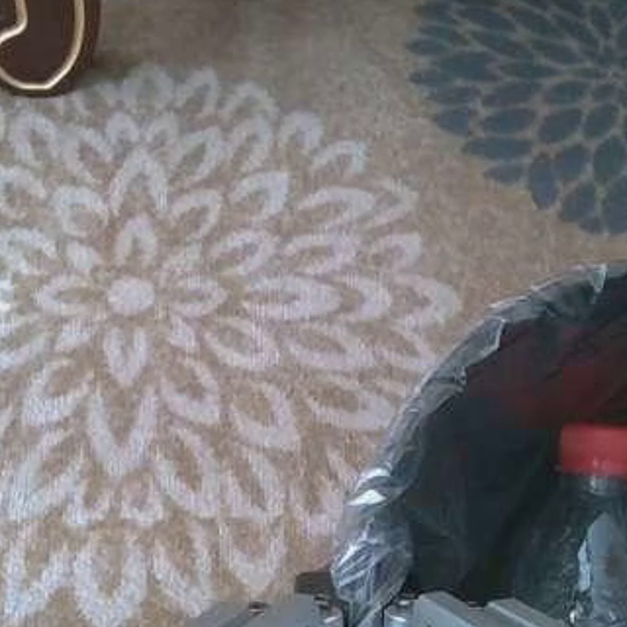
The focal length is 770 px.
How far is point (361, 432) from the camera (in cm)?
50.0
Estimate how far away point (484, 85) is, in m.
0.661
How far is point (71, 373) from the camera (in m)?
0.495
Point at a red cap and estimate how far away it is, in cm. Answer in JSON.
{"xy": [592, 447], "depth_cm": 23.9}
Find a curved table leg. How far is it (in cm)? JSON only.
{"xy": [34, 40], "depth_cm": 55.6}
